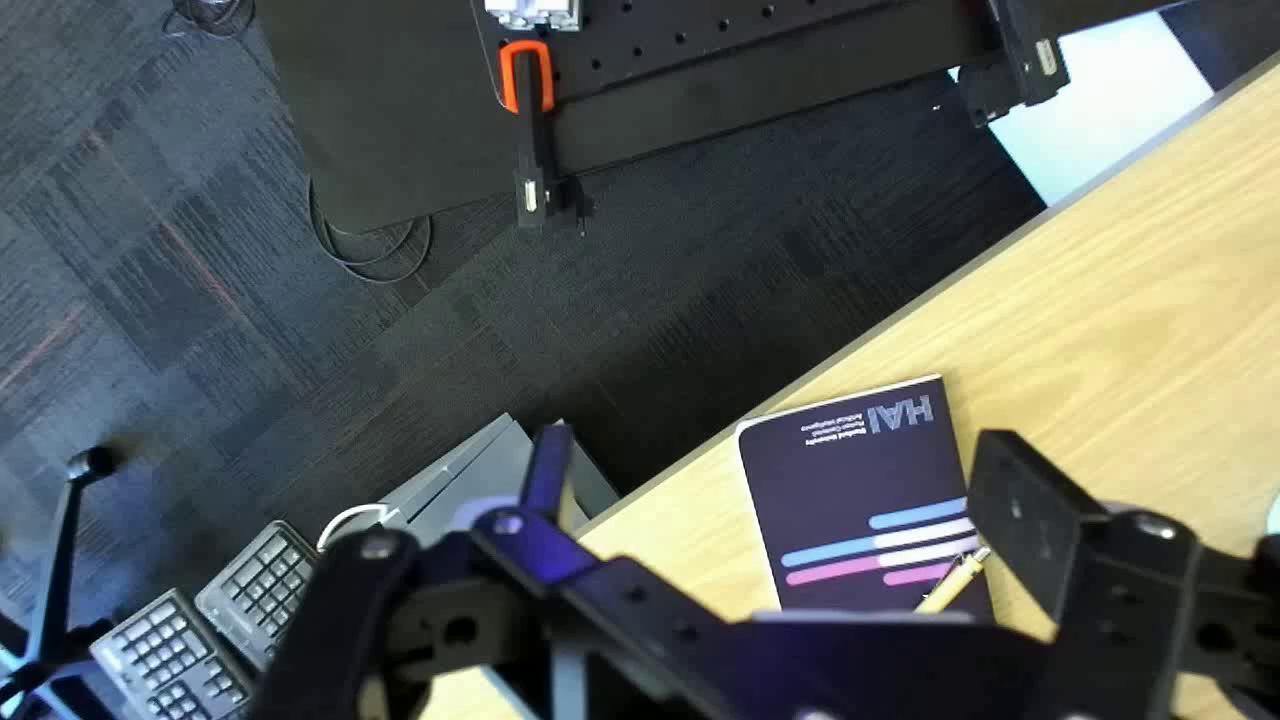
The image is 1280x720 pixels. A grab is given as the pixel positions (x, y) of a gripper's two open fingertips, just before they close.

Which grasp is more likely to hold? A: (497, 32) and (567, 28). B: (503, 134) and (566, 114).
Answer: B

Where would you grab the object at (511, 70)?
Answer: [[507, 139], [562, 130]]

